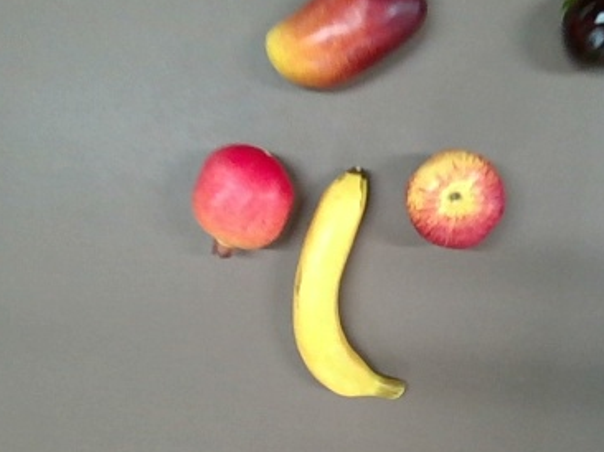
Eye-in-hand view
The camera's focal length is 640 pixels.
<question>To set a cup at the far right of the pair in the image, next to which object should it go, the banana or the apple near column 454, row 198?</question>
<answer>the apple</answer>
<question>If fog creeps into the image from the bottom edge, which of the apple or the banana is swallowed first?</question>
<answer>the banana</answer>
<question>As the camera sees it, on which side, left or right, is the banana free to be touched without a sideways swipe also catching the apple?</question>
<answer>left</answer>
